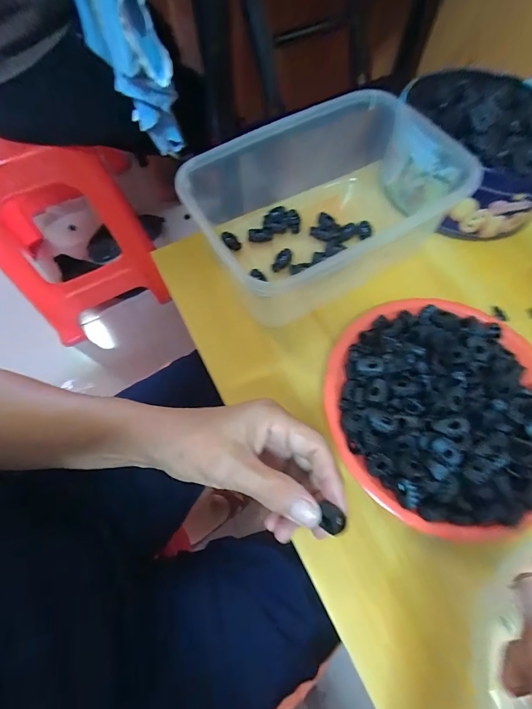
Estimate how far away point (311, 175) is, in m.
0.290
